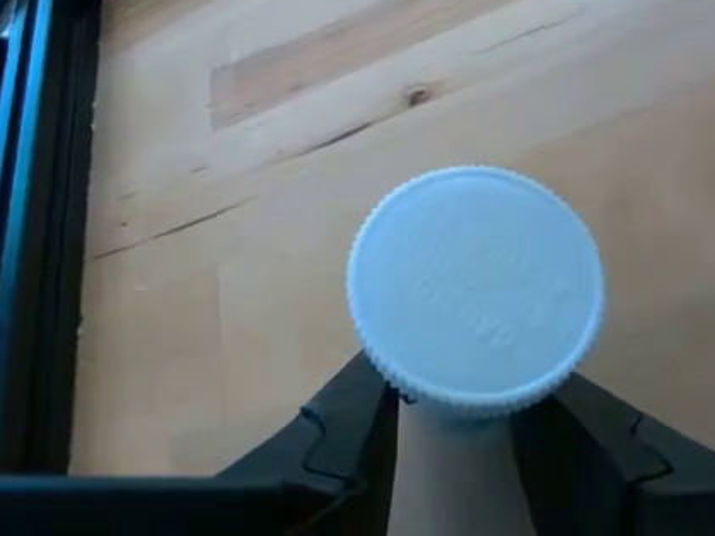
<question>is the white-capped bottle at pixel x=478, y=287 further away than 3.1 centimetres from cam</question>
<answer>yes</answer>
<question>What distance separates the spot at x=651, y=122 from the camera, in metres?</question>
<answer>0.110 metres</answer>
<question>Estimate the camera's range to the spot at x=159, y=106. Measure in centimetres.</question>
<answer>18.2 centimetres</answer>
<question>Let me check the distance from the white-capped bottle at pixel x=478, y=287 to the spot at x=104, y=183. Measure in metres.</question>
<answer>0.154 metres</answer>
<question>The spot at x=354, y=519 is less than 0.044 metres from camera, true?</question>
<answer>no</answer>
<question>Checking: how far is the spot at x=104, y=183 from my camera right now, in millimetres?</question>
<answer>181 millimetres</answer>
